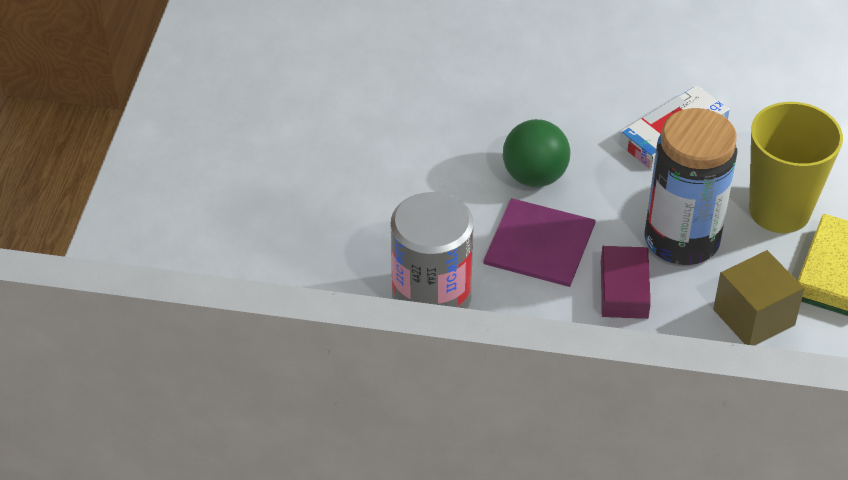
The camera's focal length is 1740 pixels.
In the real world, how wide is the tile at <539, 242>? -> 0.3 feet.
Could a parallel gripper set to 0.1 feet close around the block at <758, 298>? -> No.
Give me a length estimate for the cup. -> 0.4 feet.
